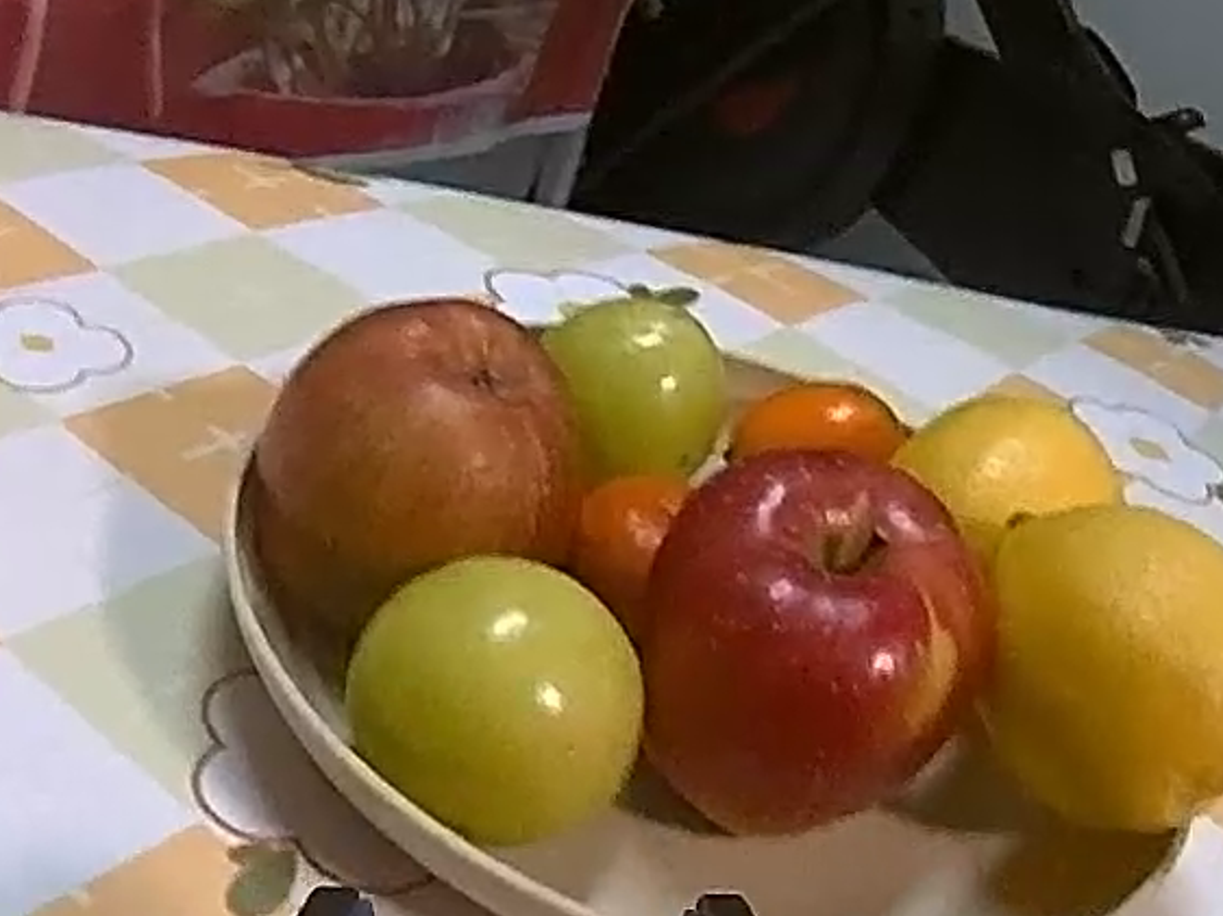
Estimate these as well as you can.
Query: Could you tell me whether the green apple near column 499, row 699 would fit into a gap 6 cm wide?
Result: Yes
Query: Edge to edge, how wide is the red apple near column 814, row 645?
Result: 5.8 cm
